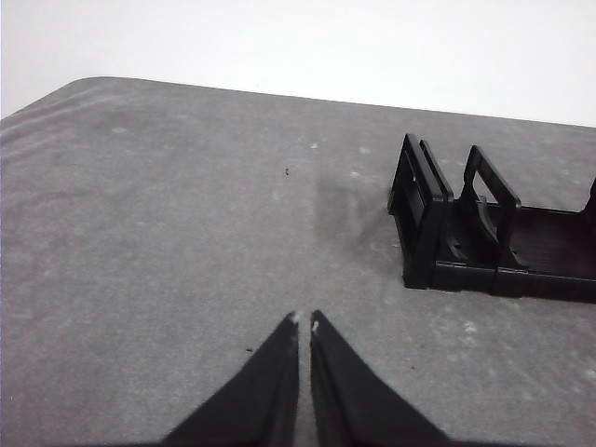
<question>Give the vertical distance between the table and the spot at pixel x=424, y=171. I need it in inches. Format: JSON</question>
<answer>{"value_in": 3.0}</answer>
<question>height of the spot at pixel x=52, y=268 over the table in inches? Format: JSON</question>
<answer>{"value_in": 0.0}</answer>
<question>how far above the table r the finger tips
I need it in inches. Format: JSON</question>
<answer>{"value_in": 4.6}</answer>
